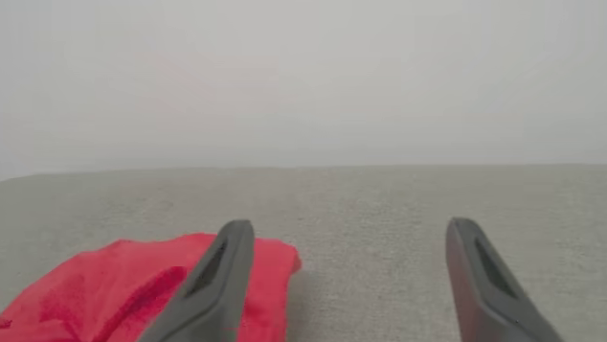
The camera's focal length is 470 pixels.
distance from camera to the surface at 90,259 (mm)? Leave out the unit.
302
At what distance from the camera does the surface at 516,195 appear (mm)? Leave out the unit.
380
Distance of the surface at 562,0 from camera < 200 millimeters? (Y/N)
N.
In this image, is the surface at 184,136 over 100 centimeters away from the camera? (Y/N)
N.
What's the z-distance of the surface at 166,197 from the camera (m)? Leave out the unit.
0.492
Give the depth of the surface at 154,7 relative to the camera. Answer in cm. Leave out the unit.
62.5
